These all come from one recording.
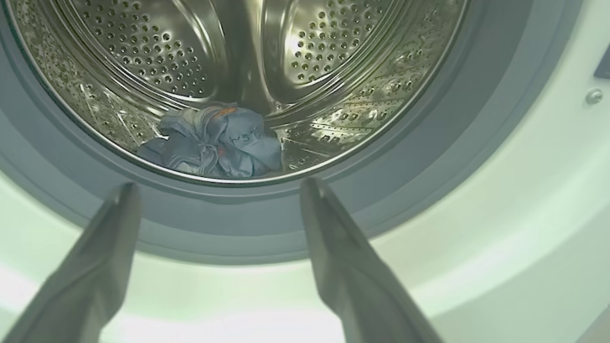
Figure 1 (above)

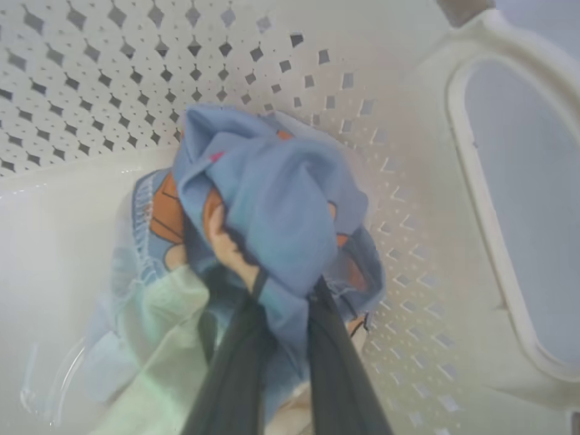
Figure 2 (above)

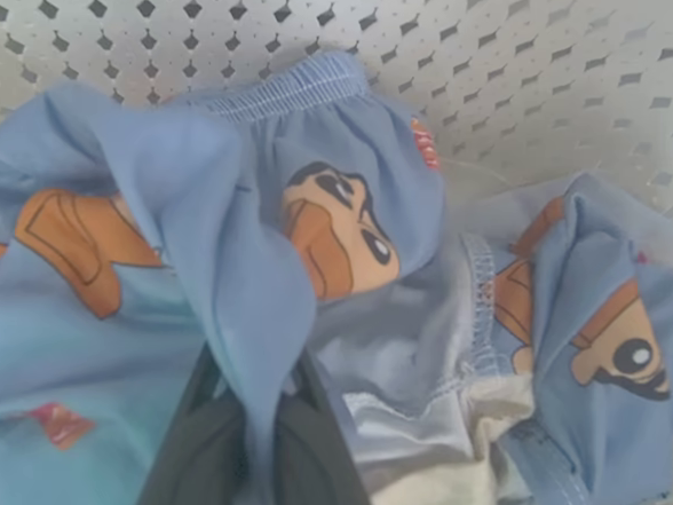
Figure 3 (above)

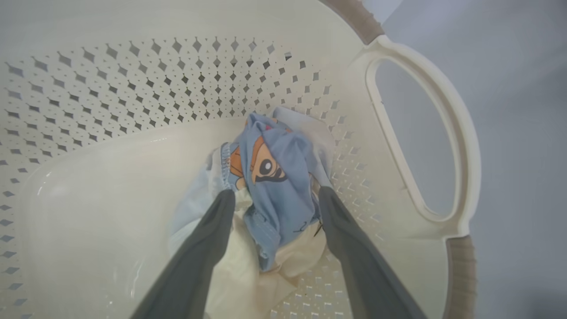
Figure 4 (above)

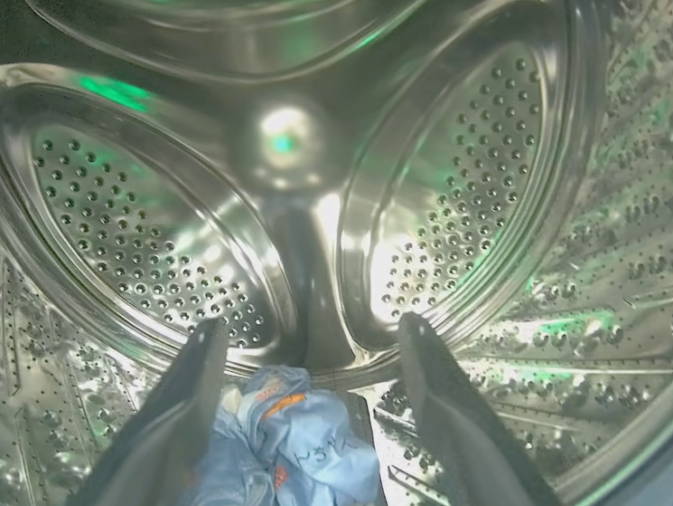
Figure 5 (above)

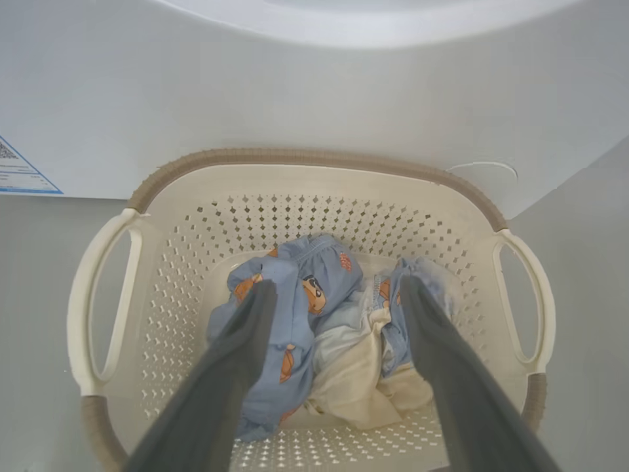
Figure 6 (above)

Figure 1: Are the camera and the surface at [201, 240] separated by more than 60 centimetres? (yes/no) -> No
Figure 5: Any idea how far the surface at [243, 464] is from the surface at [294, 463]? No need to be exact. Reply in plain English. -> Measured point to point, the surface at [243, 464] and the surface at [294, 463] are 4 centimetres apart.
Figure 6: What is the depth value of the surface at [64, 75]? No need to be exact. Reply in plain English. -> The picture puts the surface at [64, 75] at a depth of 22 centimetres.
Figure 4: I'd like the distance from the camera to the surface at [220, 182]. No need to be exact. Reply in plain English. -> The z-distance from the camera to the surface at [220, 182] is 16 centimetres.
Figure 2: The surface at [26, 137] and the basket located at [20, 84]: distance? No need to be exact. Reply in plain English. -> In the real scene, the surface at [26, 137] and the basket located at [20, 84] are separated by 3 centimetres, point to point.
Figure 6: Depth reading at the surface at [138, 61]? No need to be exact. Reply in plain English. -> The surface at [138, 61] sits 21 centimetres from the camera.
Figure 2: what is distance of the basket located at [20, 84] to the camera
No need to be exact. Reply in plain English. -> The basket located at [20, 84] lies at roughly 11 centimetres from the camera.
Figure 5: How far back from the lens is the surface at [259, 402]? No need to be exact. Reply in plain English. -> The camera sees the surface at [259, 402] at a depth of 33 centimetres.
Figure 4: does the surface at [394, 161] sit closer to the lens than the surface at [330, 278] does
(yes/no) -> Yes
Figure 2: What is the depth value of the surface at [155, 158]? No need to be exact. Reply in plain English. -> The picture puts the surface at [155, 158] at a depth of 18 centimetres.
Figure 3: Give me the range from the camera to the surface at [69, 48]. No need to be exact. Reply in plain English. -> Judging by eye, the surface at [69, 48] is 16 centimetres from the camera.
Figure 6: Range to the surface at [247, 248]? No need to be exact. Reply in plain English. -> The estimated depth of the surface at [247, 248] from the camera is 36 centimetres.
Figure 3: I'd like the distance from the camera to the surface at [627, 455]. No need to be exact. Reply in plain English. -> Seen from the camera, the surface at [627, 455] lies at a depth of 15 centimetres.
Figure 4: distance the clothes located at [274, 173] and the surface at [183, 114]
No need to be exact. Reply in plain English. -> The distance from the clothes located at [274, 173] to the surface at [183, 114] is 12 centimetres.
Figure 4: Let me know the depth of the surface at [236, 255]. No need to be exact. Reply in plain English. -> Seen from the camera, the surface at [236, 255] lies at a depth of 15 centimetres.
